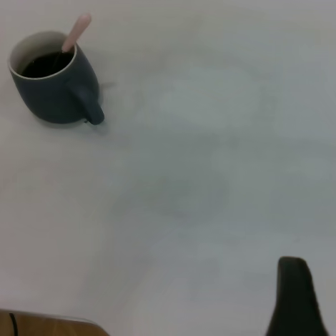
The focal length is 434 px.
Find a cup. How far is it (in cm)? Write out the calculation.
Position in the image: (55, 93)
Endpoints: (22, 100), (91, 66)
Apparent size = √((91 − 22)² + (100 − 66)²) = 77 px
Real size ≈ 9.5 cm
Depth = focal length × real size ÷ apparent size = 434 × 9.5 ÷ 77 = 53.5 cm
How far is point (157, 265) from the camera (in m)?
0.493
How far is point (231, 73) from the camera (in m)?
0.636
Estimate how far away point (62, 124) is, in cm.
58.4
